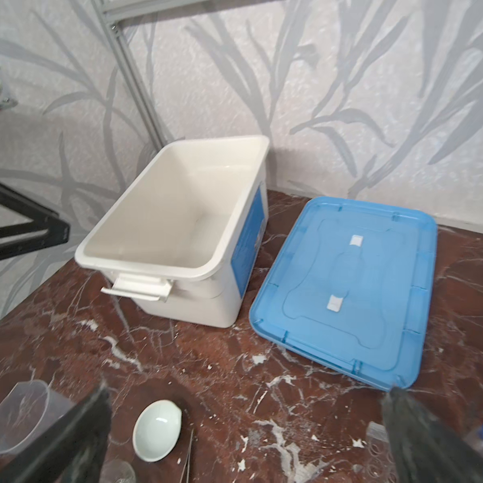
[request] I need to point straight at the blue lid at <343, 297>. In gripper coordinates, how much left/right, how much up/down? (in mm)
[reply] Right: 169 mm, down: 189 mm.
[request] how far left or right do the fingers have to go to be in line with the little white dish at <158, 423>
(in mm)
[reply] Left: 113 mm.
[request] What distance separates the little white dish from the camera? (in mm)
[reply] Roughly 372 mm.
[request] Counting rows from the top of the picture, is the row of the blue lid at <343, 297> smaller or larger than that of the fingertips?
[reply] Smaller.
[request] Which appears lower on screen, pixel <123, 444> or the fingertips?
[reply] Pixel <123, 444>.
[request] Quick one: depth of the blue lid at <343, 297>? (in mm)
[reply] Roughly 447 mm.
